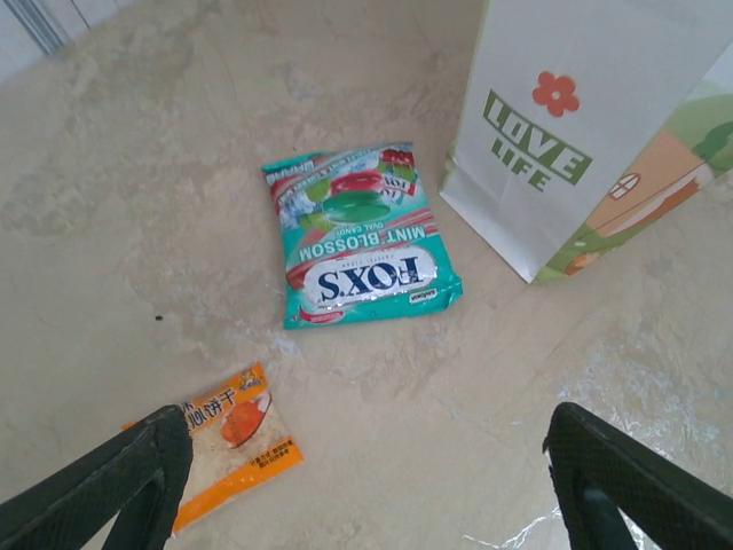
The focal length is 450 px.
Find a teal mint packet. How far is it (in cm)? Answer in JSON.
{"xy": [361, 235], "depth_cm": 33.3}
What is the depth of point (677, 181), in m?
0.240
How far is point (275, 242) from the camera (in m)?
0.371
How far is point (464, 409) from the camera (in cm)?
32.0
